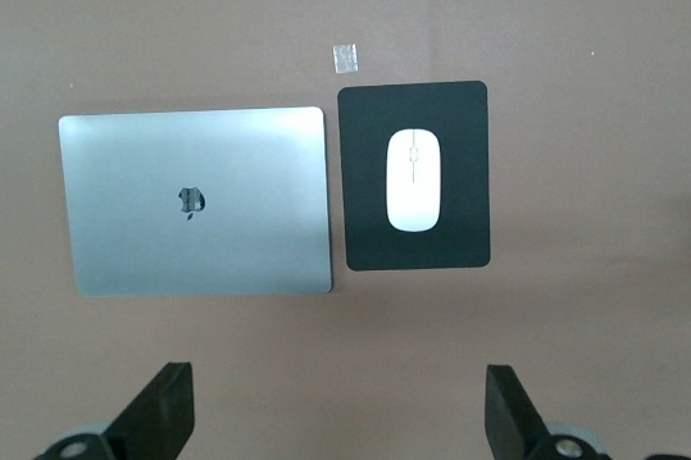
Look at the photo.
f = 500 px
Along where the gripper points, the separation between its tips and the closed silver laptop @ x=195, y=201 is 40.0 cm.
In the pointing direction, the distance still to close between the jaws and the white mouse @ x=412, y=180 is 39.5 cm.
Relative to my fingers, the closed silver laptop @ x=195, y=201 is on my left.
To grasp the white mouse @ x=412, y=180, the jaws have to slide right.
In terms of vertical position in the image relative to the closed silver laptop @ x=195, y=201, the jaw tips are further down.
